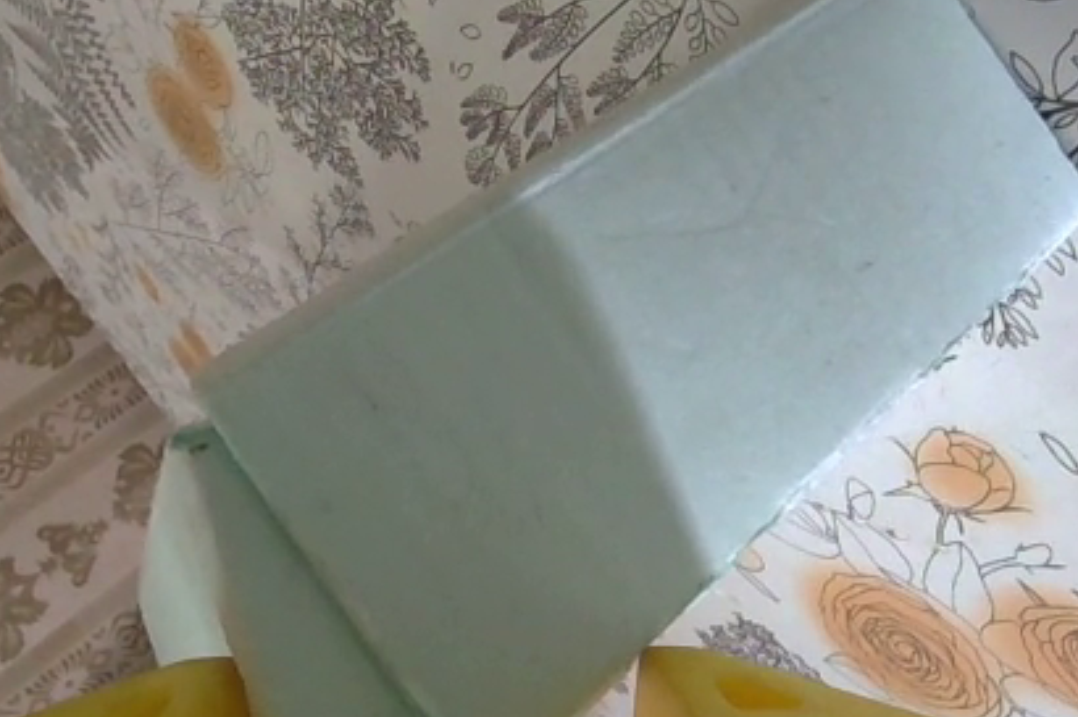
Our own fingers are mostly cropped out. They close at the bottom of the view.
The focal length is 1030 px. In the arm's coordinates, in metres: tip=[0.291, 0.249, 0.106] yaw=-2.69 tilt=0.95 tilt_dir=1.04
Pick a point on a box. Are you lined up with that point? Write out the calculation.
Box: at (640, 390)
Where the gripper would land if it went straight down: (446, 699)
Gap right in the picture ≈ -0.007 m (measured in the arm's xy plane; from this camera angle, the point appears right of the landing spot)
Gap up in the picture ≈ 0.013 m
Picture right, in the arm's axes = (cos(yaw), sin(yaw)) = (cos(-2.69), sin(-2.69)) = (-0.900, -0.436)
Picture up, in the arm's axes = (-sin(yaw), cos(yaw)) = (0.436, -0.900)
Move = gap right * picture right + gap up * picture up = -0.007 * (-0.900, -0.436) + 0.013 * (0.436, -0.900) = (0.012, -0.009) m
New position = tip + move = (0.291, 0.249) + (0.012, -0.009) = (0.303, 0.240) m
Distance to move = sqrt(0.012^2 + (-0.009)^2) = 0.015 m
Lined up (within 0.02 m)? 0.015 < 0.02, so yes
